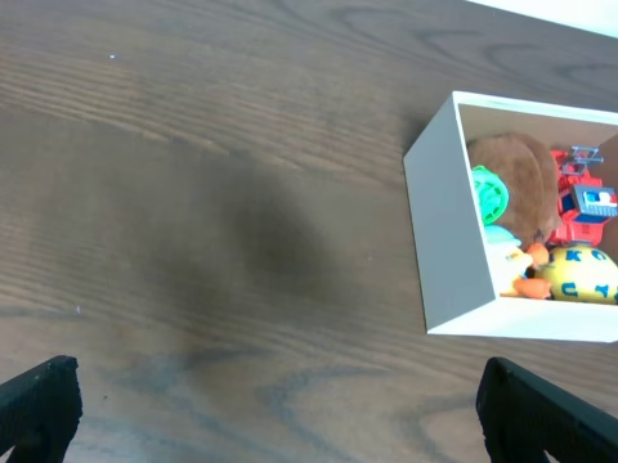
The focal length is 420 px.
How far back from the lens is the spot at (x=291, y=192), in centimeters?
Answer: 40.7
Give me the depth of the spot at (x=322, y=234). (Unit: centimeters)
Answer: 39.5
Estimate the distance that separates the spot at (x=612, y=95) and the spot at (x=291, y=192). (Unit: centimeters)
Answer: 47.8
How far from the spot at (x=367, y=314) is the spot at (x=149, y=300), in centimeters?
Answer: 18.6
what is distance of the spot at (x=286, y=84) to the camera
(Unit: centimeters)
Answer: 46.7
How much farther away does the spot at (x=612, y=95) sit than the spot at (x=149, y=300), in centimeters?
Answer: 25.5
